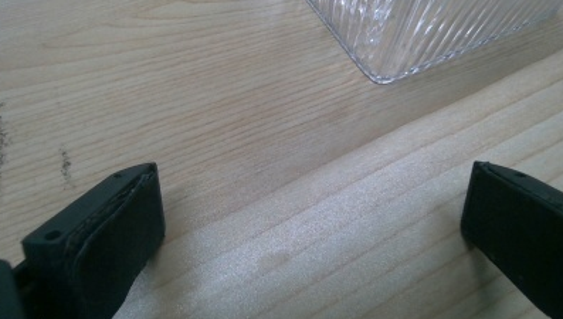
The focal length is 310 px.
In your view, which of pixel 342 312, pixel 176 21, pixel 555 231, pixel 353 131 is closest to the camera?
pixel 555 231

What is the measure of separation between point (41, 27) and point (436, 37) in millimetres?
170

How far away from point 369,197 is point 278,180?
0.107 feet

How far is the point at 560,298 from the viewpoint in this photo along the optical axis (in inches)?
2.48

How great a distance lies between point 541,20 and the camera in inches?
5.91

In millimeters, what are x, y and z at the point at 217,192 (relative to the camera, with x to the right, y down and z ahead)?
(-22, 11, 108)

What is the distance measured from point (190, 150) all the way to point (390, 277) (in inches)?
3.20

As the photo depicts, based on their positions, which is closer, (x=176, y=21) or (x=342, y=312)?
(x=342, y=312)

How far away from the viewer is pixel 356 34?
0.12 m

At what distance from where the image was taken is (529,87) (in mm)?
133

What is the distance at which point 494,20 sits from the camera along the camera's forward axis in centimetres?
12.8

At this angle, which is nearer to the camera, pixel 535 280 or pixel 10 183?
pixel 535 280

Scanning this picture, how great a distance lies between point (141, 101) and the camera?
12.3 centimetres

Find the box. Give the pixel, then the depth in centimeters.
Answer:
[431, 29], 11.1 centimeters

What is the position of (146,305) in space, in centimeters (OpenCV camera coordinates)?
(-4.0, 4.4, 9.2)

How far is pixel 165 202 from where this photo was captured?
0.11 m

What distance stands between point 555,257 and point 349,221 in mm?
53

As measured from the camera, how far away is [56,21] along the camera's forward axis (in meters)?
0.14
